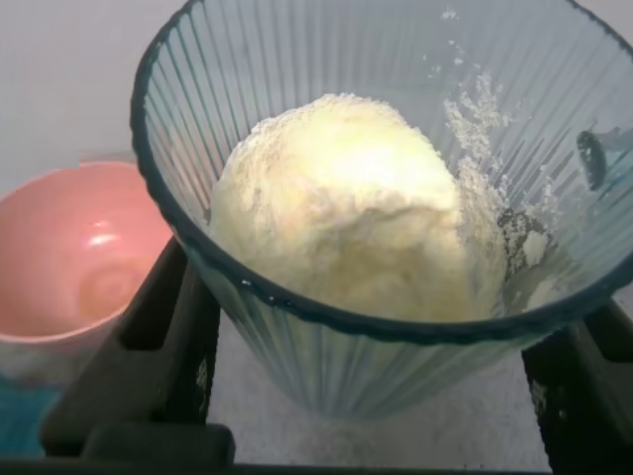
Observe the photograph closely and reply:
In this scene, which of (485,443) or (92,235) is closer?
(485,443)

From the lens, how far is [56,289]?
0.329 metres

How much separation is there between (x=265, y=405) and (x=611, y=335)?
253mm

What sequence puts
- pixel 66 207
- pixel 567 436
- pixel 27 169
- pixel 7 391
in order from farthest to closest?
pixel 27 169 → pixel 66 207 → pixel 7 391 → pixel 567 436

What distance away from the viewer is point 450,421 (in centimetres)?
28.7

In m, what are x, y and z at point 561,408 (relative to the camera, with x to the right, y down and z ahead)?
(0.050, 0.035, 0.085)

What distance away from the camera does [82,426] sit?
0.065m

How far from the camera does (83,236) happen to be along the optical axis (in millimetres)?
342

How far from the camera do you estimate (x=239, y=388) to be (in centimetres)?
30.2

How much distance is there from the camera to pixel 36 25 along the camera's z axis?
0.952 feet

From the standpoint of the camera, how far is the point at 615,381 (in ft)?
0.236

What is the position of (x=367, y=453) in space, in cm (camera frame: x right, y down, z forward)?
(3.3, 14.1, 27.6)

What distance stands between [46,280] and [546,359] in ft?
1.123

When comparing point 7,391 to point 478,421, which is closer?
point 7,391

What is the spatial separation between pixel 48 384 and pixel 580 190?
350 millimetres

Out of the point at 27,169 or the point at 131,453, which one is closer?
the point at 131,453

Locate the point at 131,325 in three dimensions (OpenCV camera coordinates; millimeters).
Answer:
(-35, 17, 82)

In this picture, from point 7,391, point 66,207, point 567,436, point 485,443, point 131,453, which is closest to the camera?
point 131,453

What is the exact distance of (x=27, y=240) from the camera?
31.8 cm

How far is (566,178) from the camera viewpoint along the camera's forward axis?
0.331 feet

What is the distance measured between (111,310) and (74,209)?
0.273ft

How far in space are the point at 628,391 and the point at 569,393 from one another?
0.013m

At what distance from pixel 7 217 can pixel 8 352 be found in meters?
0.102
